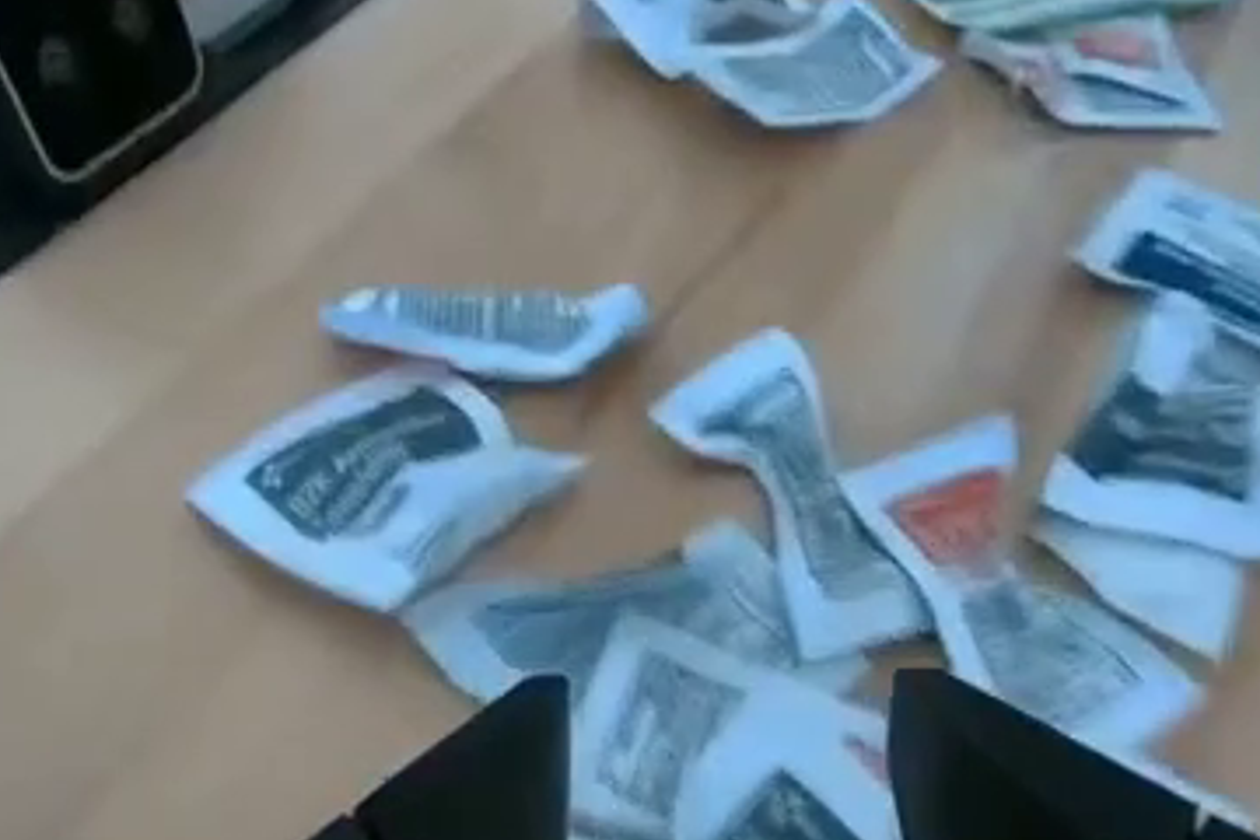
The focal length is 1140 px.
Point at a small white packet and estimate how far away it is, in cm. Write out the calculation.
Position in the image: (530, 337)
Endpoints: (338, 335), (638, 331)
Apparent span = √((638 - 338)² + (335 - 331)²) = 300 px
Actual span ≈ 5.4 cm
Depth = focal length × actual span / apparent span = 1140 × 5.4 / 300 = 20.5 cm
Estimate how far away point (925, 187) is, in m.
0.246
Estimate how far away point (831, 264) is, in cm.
23.1
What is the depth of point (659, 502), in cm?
19.4
